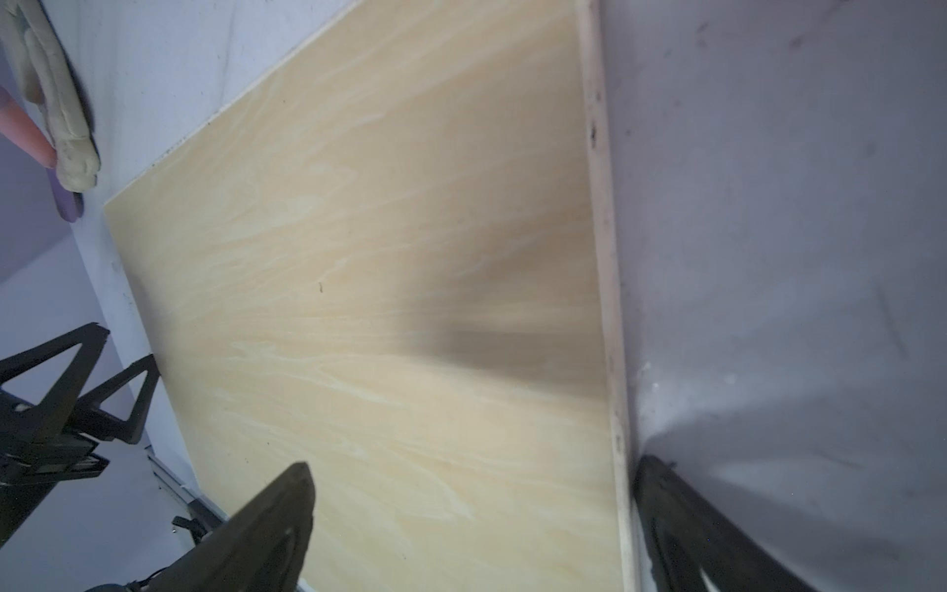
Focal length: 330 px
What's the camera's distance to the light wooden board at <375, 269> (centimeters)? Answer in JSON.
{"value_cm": 12.7}

